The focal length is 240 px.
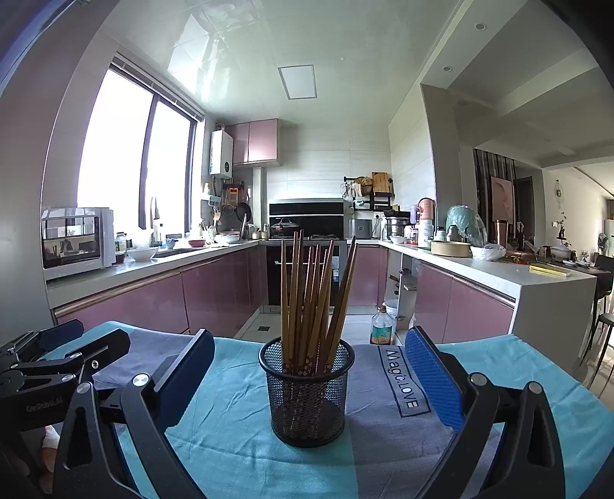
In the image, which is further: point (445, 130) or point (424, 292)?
point (445, 130)

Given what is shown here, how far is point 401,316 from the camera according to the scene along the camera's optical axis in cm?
166.7

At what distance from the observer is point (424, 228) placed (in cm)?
159.3

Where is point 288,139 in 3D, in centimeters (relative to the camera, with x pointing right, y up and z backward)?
(-25.6, 157.8, -266.0)

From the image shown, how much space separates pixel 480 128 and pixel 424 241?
206.2cm

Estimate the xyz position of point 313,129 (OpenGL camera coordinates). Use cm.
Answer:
(6.3, 170.7, -261.2)

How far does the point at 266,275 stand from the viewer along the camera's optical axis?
7.833 ft

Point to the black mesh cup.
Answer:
(306, 395)

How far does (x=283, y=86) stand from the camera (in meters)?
1.698

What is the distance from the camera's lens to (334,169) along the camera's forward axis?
105.99 inches

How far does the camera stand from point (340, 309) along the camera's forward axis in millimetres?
242

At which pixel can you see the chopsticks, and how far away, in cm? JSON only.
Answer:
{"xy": [313, 292], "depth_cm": 25.8}

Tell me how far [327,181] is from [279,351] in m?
2.736

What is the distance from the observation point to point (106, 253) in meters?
0.677

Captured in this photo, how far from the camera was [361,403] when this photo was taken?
248 millimetres

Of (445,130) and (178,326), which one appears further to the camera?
(445,130)

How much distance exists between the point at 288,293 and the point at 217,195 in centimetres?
248.3

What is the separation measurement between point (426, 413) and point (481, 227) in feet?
5.172

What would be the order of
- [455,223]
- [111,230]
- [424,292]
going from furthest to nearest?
[455,223], [424,292], [111,230]
